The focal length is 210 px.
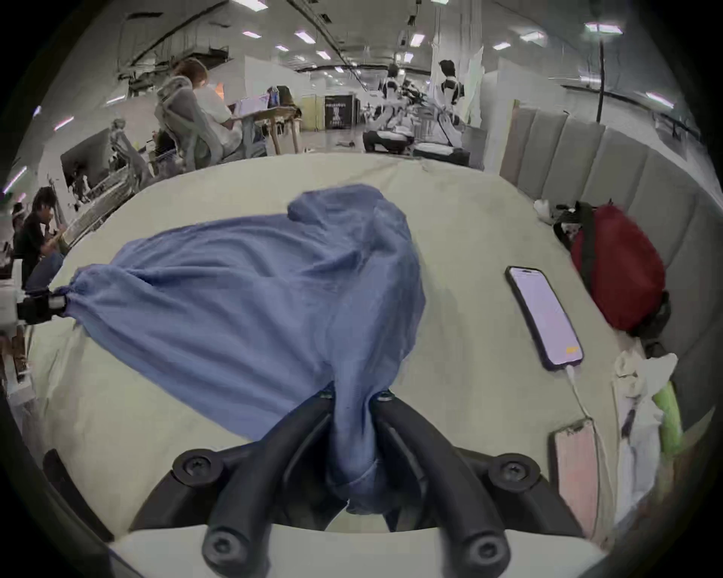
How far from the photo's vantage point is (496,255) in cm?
29.2

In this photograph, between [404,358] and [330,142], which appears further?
[330,142]

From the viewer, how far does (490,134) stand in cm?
189.1

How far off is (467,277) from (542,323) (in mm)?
115

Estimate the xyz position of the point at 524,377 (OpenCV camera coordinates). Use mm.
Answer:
(160, 86, 159)

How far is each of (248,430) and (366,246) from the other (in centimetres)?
19.9

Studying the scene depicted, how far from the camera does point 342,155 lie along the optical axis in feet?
2.37

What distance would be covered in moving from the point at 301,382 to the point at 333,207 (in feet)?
0.81

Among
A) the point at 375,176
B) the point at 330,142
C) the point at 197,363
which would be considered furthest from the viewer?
the point at 330,142

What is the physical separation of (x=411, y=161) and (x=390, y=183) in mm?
318

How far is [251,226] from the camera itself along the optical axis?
0.28 meters

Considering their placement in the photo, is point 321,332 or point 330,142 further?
point 330,142

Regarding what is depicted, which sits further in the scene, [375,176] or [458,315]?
[375,176]

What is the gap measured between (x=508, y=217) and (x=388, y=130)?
3.60 metres

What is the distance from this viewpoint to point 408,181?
50.3 cm

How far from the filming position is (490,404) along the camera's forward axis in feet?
0.48

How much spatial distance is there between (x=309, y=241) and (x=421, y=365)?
17.9cm

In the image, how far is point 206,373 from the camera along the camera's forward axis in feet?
0.44

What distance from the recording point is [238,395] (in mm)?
130

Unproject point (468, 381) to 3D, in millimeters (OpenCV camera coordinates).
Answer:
(93, 81, 162)

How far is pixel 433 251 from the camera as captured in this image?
0.29 m

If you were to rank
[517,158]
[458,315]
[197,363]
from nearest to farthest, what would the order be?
[197,363]
[458,315]
[517,158]

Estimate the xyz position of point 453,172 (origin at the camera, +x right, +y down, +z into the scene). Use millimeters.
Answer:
(321, -409, 637)
